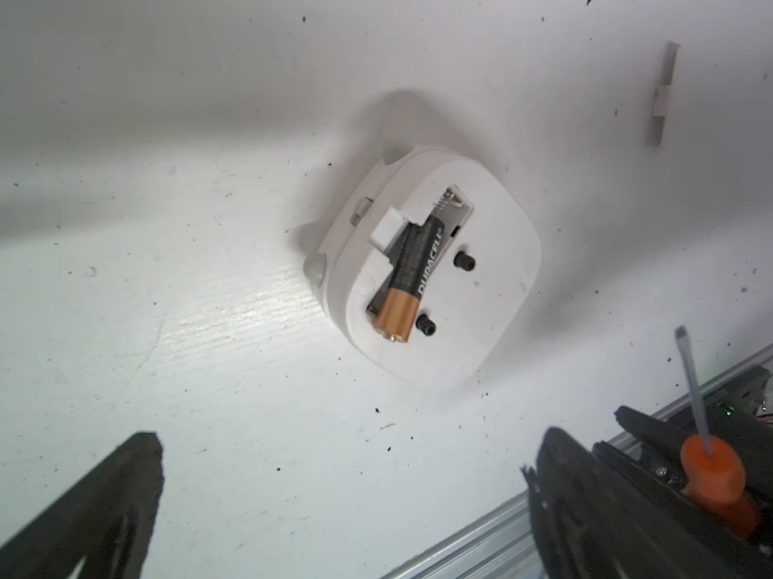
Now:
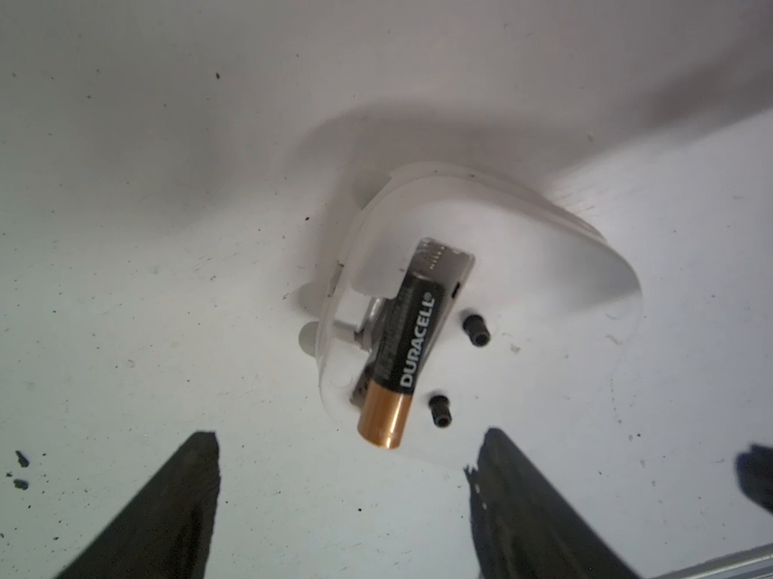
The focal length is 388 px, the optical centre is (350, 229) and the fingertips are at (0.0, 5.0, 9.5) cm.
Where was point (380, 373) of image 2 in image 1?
[402, 282]
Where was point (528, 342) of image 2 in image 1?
[483, 280]
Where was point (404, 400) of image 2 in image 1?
[416, 304]
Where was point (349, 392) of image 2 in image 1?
[368, 300]
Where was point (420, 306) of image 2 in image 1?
[435, 236]
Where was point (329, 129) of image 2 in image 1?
[372, 99]
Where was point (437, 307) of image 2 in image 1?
[442, 241]
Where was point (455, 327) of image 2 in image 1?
[449, 259]
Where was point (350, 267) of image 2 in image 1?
[395, 196]
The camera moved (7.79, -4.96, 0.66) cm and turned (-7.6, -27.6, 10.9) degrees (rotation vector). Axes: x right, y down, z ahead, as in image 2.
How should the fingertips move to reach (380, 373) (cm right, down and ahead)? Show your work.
Same point in image 1: (402, 282)
Lens distortion: small
Corrected for the turn = (402, 282) rotated by (7.6, 27.6, -10.9) degrees = (628, 202)
Disparity in x = 628 - 380 = 248 px
Pixels from centre = 628 - 350 = 278 px
Depth = (focal length * move right - pixels from centre * move ahead) / disparity = (388 * 7.79 - 278 * 0.66) / 248 = (3022.52 - 183.48) / 248 = 2839.04 / 248 = 11.4 cm
Right of the camera ≈ 0.9 cm
Down from the camera ≈ 4.0 cm
From the fingertips = (right, down, depth) - fingertips = (0.9, 4.0, 11.4) - (0.0, 5.0, 9.5) = (0.9, -1.0, 1.9) cm
Would closing now pinch that exact spot? no
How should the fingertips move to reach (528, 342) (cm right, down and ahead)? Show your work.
Same point in image 1: (483, 280)
Lens distortion: small
Corrected for the turn = (483, 280) rotated by (7.6, 27.6, -10.9) degrees = (762, 179)
Disparity in x = 762 - 528 = 234 px
Pixels from centre = 762 - 350 = 412 px
Depth = (focal length * move right - pixels from centre * move ahead) / disparity = (388 * 7.79 - 412 * 0.66) / 234 = (3022.52 - 271.92) / 234 = 2750.6 / 234 = 11.8 cm
Right of the camera ≈ 5.4 cm
Down from the camera ≈ 3.2 cm
From the fingertips = (right, down, depth) - fingertips = (5.4, 3.2, 11.8) - (0.0, 5.0, 9.5) = (5.4, -1.8, 2.3) cm
Would closing now pinch that exact spot? no
